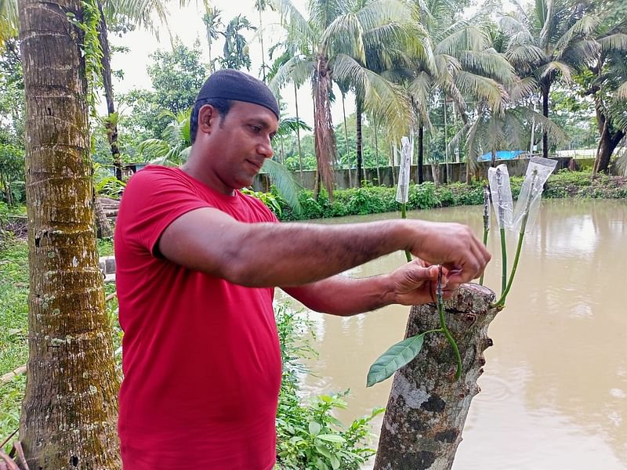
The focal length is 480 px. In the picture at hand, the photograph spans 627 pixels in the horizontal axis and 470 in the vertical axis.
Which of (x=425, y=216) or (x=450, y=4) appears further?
(x=450, y=4)

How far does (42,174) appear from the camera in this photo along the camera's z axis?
5.53ft

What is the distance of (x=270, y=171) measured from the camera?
1238 centimetres

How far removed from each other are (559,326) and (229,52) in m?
18.9

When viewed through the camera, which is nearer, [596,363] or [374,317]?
[596,363]

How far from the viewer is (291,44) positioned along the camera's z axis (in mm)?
14336

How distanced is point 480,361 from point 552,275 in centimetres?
627

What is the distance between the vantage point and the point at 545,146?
1897 cm

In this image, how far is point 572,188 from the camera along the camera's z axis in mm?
19531

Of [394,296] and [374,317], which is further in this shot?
[374,317]

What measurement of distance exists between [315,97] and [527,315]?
1022 cm

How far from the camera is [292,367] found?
312cm

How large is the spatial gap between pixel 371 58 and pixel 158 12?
32.7 ft

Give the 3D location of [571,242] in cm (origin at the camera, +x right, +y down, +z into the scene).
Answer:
(516, 15, 952)

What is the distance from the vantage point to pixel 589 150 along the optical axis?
35.6 meters

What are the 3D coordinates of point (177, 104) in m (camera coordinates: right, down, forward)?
(-5.63, -5.40, 19.72)

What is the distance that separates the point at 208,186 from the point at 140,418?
0.55 meters

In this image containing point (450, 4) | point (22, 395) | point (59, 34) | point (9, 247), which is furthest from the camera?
point (450, 4)

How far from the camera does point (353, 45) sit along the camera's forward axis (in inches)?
520

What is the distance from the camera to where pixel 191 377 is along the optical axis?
1.02m

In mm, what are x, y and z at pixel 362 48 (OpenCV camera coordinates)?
(1332, -5084, 12961)

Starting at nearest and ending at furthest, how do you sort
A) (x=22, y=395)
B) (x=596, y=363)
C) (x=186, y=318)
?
(x=186, y=318)
(x=22, y=395)
(x=596, y=363)

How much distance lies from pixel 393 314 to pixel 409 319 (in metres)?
4.17
